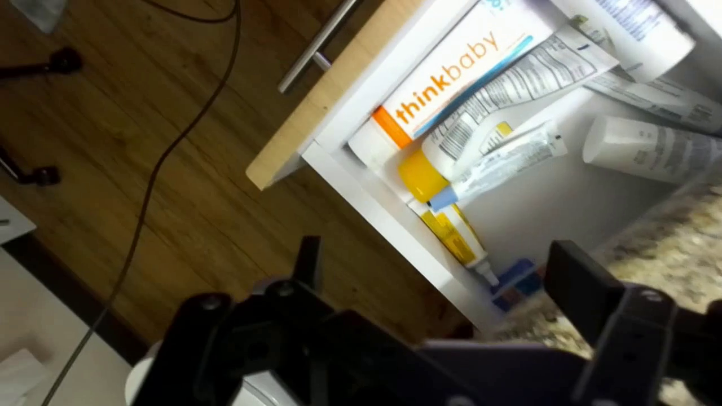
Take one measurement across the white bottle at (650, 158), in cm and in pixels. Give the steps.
Physical size ~ 3.7 cm
Endpoints: (646, 178), (657, 125)
Size in the image = sqrt((657 - 646)**2 + (178 - 125)**2) = 54 px
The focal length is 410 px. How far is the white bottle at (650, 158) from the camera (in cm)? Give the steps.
Depth = focal length * physical size / size in the image = 410 * 3.7 / 54 = 28.1 cm
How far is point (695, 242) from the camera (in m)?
0.210
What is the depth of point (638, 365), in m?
0.082
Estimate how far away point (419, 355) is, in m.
0.084
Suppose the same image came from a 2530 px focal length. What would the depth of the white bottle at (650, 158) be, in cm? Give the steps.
Depth = focal length * physical size / size in the image = 2530 * 3.7 / 54 = 173.4 cm
